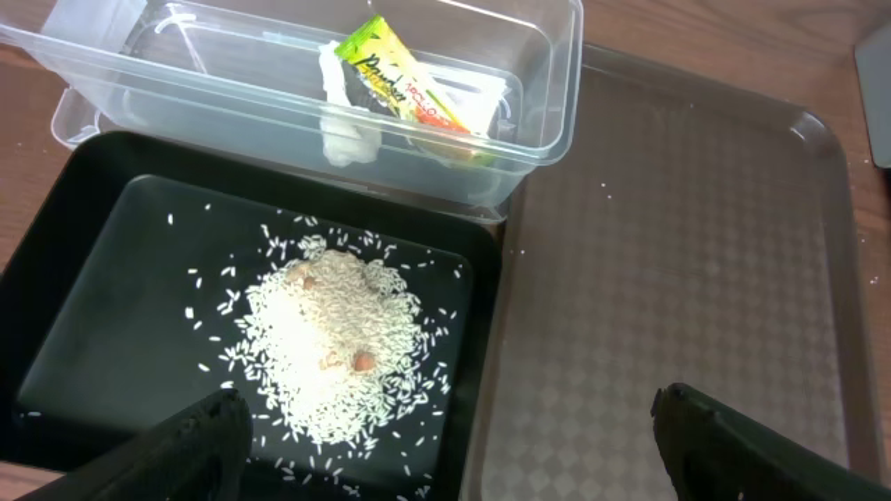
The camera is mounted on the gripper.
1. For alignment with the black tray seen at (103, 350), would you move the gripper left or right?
Left
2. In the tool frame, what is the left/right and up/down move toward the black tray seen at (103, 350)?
0.210 metres to the left, 0.102 metres down
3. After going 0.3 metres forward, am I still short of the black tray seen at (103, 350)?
Nope
